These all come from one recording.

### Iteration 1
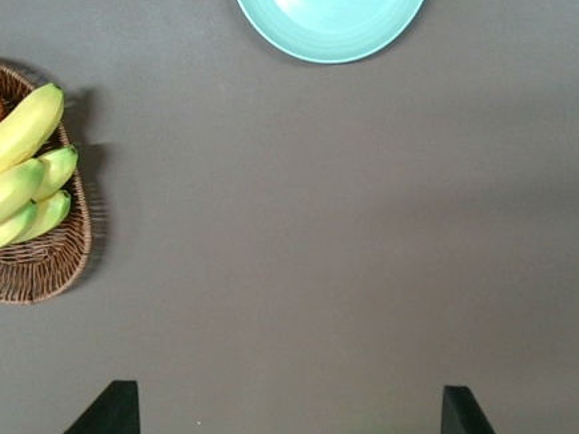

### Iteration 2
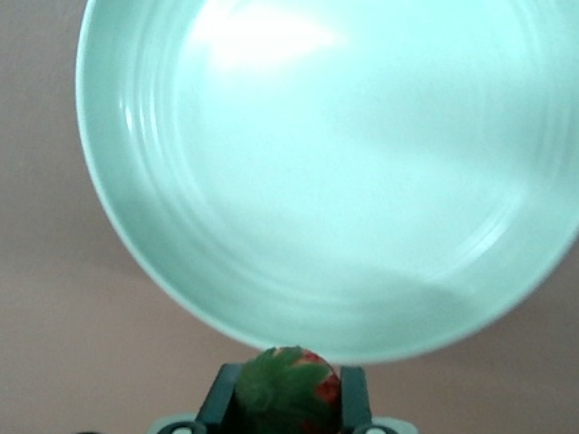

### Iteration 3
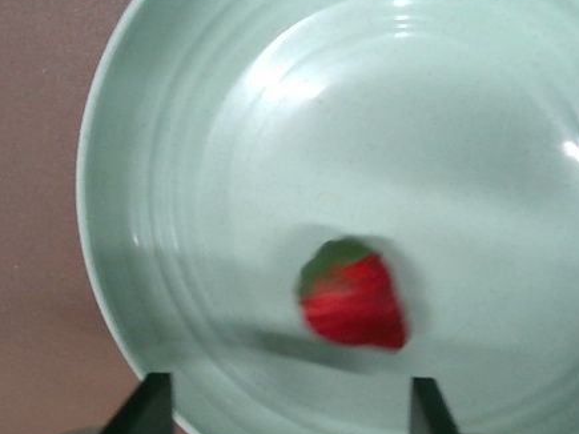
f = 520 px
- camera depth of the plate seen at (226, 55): 6 inches
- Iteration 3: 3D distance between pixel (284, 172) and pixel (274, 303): 2 inches
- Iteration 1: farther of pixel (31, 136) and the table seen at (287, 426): The table seen at (287, 426)
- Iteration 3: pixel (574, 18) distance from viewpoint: 5 inches
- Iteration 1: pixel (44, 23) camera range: 22 inches
